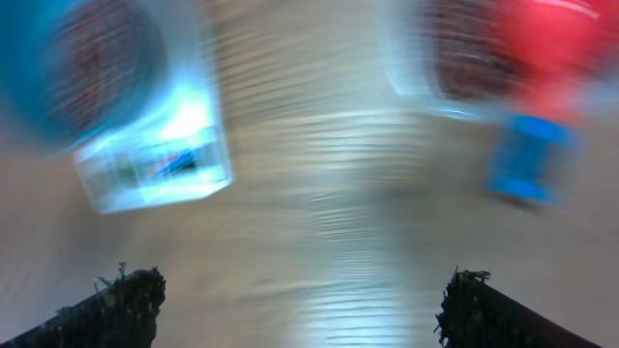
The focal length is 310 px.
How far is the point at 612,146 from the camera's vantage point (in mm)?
234

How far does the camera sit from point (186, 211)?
34.5cm

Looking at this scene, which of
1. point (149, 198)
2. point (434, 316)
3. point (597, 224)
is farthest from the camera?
point (149, 198)

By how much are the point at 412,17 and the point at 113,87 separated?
26.3 centimetres

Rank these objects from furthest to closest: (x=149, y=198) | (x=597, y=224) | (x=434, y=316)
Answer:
(x=149, y=198) → (x=434, y=316) → (x=597, y=224)

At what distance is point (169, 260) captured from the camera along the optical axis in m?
0.362

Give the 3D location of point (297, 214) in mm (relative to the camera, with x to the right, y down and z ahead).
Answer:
(-9, 41, 311)

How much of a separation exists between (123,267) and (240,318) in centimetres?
16.2

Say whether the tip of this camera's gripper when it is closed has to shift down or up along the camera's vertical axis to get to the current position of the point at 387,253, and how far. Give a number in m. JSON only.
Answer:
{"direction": "down", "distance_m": 0.041}

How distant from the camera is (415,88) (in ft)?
0.867

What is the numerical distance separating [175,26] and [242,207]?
0.183 metres

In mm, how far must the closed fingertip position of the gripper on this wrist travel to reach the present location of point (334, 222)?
209

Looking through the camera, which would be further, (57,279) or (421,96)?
(57,279)

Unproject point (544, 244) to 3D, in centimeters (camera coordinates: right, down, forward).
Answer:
(19.5, 5.9, 25.6)

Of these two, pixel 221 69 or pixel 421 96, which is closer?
pixel 421 96

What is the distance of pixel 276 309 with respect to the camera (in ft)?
1.099

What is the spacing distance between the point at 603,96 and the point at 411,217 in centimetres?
16.6

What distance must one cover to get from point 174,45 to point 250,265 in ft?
0.749

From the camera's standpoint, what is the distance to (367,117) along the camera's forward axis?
0.278 metres

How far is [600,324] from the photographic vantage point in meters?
0.254

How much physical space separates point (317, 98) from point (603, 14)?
214 millimetres

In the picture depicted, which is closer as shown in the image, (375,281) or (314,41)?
(314,41)

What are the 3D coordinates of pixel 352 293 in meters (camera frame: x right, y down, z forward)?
(0.045, 0.119, 0.309)

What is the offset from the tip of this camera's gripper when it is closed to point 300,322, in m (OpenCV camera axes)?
(-0.007, 0.123, 0.235)

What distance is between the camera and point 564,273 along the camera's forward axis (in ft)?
0.838

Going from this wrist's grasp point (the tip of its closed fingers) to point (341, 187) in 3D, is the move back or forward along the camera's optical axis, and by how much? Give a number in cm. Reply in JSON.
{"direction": "forward", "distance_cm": 20.0}

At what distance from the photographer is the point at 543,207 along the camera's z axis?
252mm
